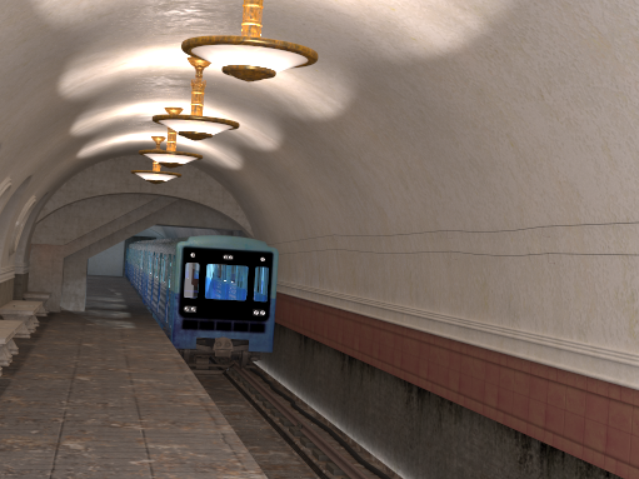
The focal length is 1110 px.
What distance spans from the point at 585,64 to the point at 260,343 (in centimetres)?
1690

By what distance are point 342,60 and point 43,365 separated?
7318 mm

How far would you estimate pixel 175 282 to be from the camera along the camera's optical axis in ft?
76.3

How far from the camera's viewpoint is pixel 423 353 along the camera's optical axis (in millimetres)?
13339

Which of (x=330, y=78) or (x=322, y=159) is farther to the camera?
(x=322, y=159)

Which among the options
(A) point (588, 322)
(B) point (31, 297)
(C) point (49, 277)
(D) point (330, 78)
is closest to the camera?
(A) point (588, 322)

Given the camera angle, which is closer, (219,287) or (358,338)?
(358,338)

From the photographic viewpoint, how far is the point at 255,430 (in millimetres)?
18355

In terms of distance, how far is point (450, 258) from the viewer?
12.2 metres

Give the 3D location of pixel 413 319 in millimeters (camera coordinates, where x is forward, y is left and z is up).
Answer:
(13805, -1174, -1001)

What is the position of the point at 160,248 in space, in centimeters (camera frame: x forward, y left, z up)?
(2956, 419, -24)

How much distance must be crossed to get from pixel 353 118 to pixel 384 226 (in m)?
2.24

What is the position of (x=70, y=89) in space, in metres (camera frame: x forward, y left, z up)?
(13.16, 2.90, 1.75)

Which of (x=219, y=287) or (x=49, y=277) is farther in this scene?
(x=49, y=277)

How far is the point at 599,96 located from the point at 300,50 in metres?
2.12

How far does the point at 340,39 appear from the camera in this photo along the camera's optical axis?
10394 millimetres

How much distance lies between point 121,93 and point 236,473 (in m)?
7.75

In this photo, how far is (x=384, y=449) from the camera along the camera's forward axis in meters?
15.2

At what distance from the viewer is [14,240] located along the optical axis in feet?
70.1

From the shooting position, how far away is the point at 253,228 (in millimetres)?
27248

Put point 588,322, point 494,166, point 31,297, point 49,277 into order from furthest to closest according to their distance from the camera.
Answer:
point 49,277 → point 31,297 → point 494,166 → point 588,322

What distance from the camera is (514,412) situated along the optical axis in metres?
10.3

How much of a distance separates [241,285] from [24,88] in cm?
1267
